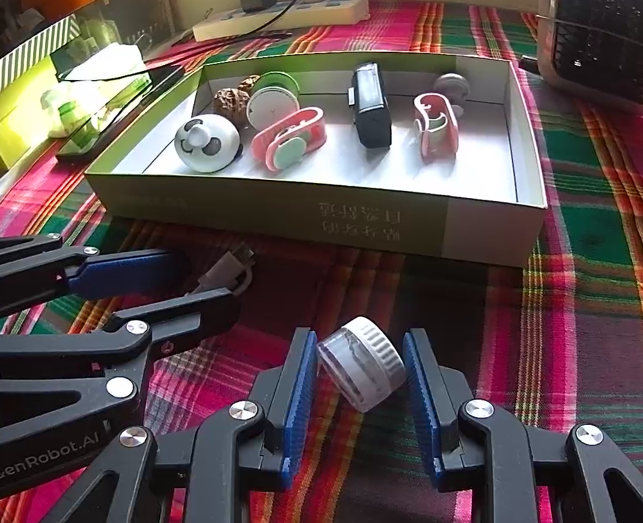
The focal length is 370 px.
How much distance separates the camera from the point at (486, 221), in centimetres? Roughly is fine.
13 centimetres from the camera.

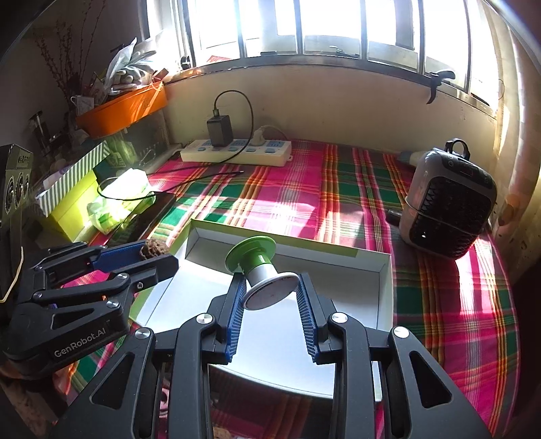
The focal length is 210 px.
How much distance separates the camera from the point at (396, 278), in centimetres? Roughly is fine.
21 centimetres from the camera.

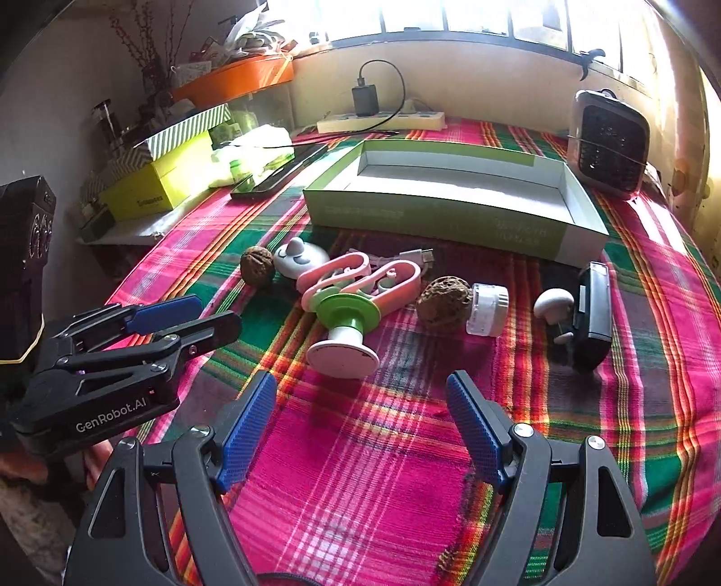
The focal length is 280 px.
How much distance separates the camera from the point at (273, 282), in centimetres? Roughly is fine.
20 centimetres from the camera.

